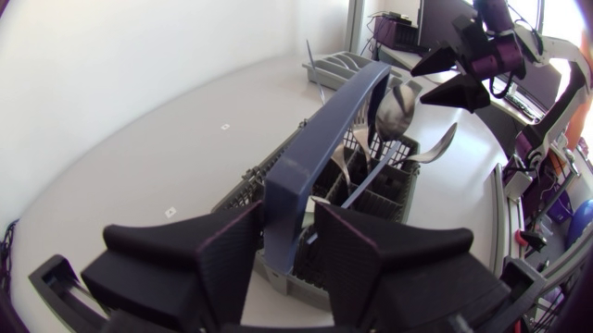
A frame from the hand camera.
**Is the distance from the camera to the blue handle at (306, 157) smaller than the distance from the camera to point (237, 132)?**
yes

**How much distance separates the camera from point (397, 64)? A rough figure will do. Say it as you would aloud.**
forty-three inches

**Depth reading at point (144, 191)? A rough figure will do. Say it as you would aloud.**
twelve inches

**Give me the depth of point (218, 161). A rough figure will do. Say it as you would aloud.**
fifteen inches

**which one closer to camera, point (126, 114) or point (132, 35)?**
point (132, 35)

